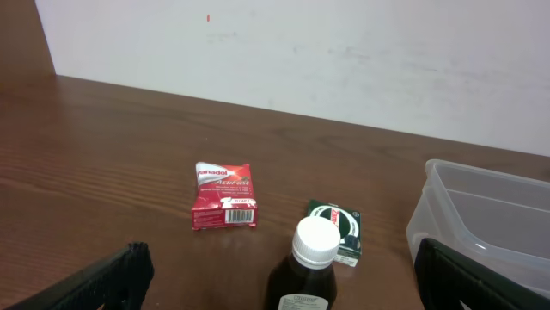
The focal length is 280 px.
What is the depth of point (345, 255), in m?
0.29
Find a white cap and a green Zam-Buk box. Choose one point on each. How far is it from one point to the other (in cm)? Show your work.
White cap: at (315, 242), depth ≈ 17.5 cm
Green Zam-Buk box: at (345, 218), depth ≈ 31.7 cm
Offset in the image plane ≈ 5.5 cm
Depth offset = 31.7 − 17.5 = 14.2 cm
Distance = √(offset in the image plane² + depth offset²) = √(5.5² + 14.2²) = 15.2 cm
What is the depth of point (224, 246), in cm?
29.7
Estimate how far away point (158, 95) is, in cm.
61.1
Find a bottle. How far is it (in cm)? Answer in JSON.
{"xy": [302, 280], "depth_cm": 18.6}
